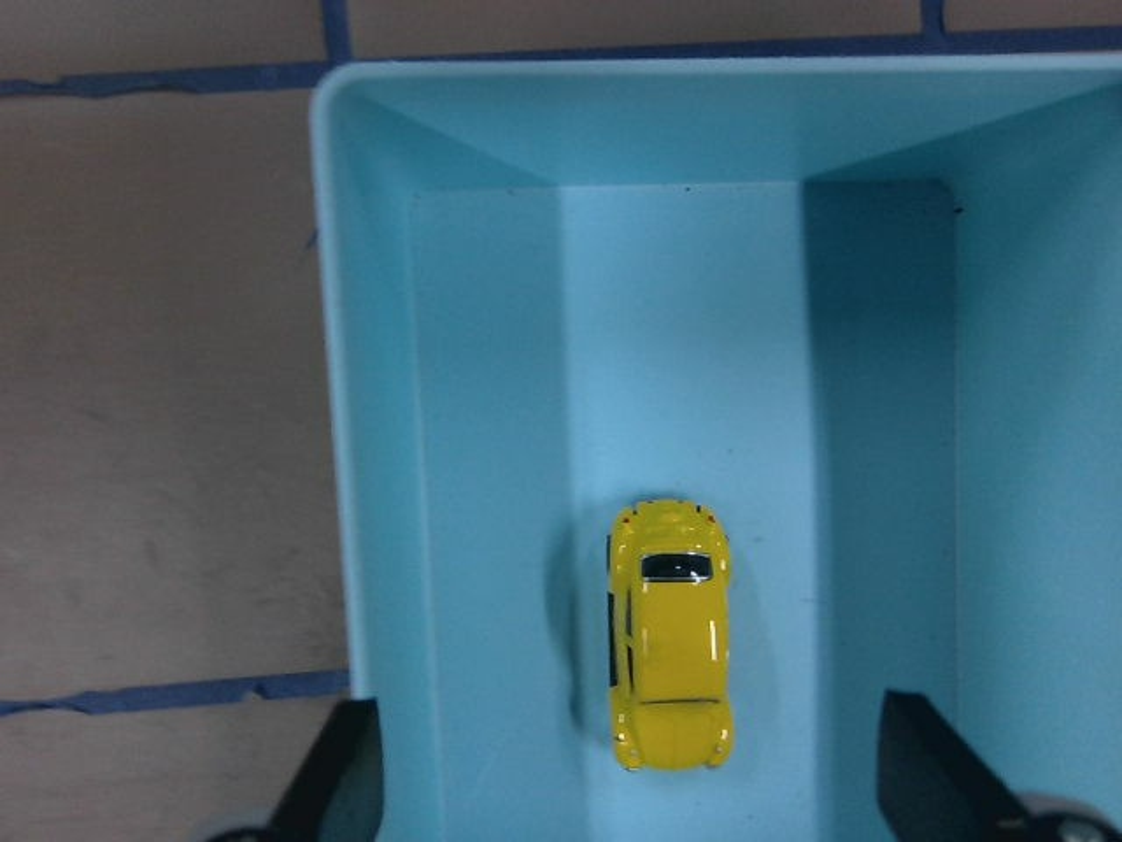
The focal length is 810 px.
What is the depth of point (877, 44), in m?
0.32
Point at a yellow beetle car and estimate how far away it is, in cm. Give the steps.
Pixel: (668, 544)
Edges: (667, 500), (673, 768)
Size in the image = sqrt((673 - 667)^2 + (768 - 500)^2) = 268 px
True size ≈ 9.8 cm
Depth = focal length * true size / size in the image = 810 * 9.8 / 268 = 29.6 cm
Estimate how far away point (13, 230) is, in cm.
31.0
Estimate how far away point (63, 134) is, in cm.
30.8
